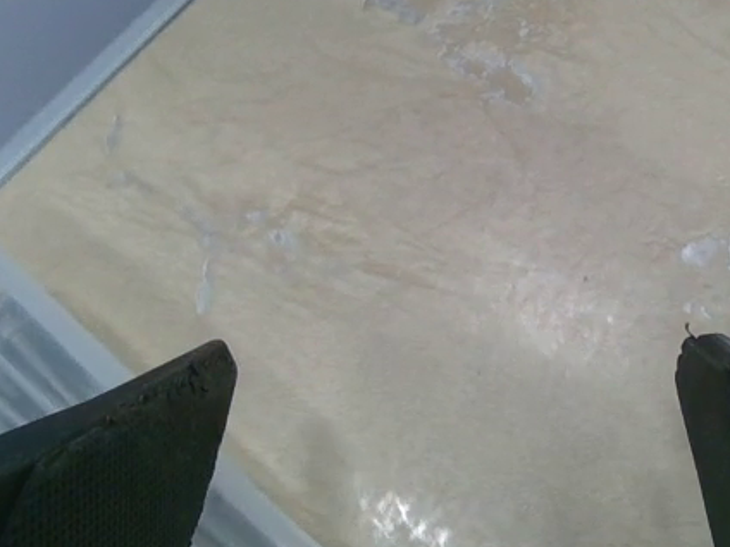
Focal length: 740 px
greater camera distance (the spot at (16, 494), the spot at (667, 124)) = the spot at (667, 124)
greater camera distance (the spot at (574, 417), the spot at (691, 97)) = the spot at (691, 97)
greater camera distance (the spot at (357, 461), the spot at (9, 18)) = the spot at (9, 18)
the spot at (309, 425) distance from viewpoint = 20 cm
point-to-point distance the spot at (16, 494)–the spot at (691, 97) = 20 cm
